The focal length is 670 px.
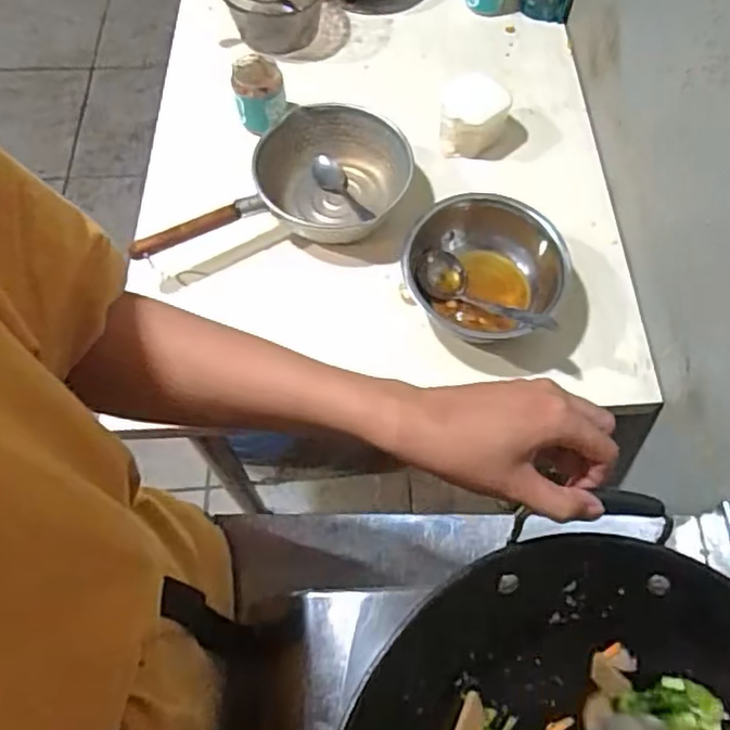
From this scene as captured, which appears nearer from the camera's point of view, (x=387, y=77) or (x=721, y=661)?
(x=721, y=661)

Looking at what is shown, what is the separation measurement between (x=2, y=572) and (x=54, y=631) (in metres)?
0.041

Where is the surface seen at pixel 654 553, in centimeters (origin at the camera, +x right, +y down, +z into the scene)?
(18.9, 11.6, 43.5)

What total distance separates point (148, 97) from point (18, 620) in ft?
6.095

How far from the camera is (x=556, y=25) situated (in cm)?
97.0

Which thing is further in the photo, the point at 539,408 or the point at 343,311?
the point at 343,311

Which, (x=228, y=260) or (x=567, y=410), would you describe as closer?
(x=567, y=410)

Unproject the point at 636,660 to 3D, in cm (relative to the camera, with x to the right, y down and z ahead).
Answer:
(18.3, 18.8, 46.1)

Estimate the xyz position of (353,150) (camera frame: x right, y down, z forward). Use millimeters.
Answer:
(-10, -285, 848)

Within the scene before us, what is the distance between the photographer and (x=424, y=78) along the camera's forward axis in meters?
0.916

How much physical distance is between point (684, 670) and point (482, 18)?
0.921m

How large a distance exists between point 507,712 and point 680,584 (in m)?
0.138

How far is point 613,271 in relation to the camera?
81.1 cm

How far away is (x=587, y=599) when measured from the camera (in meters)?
0.456

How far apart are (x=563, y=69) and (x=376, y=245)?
445mm

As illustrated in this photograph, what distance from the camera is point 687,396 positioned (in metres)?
0.672

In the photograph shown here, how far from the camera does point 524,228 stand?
0.765 m

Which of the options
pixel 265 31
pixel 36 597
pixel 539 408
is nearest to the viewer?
pixel 36 597

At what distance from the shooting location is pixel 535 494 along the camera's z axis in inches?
15.31

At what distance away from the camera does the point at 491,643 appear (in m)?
0.460

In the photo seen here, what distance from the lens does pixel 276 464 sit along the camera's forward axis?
145.2cm

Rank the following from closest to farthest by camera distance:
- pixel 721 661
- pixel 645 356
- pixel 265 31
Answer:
pixel 721 661 → pixel 645 356 → pixel 265 31

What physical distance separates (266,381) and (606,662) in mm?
291
